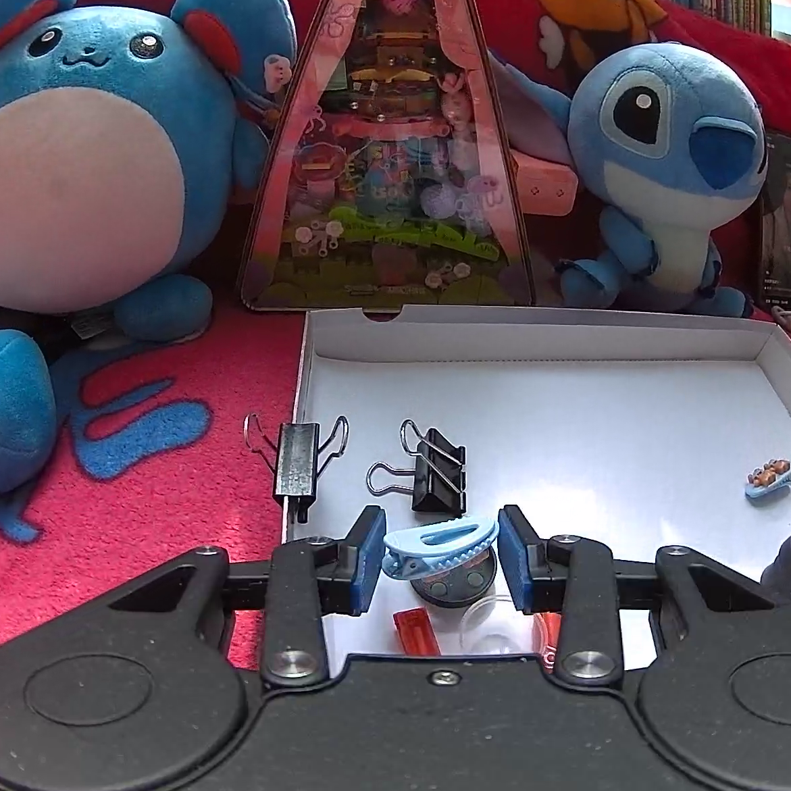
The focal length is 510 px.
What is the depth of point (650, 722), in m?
0.05
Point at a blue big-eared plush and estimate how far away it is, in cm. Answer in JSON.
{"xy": [664, 160], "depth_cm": 24.1}
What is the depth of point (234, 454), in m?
0.21
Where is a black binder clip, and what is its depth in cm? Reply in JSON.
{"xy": [438, 471], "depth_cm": 19.8}
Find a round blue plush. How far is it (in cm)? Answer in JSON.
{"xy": [63, 167], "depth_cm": 16.6}
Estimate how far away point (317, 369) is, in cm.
24.7
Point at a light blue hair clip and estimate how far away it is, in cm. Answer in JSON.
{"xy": [441, 548], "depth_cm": 14.7}
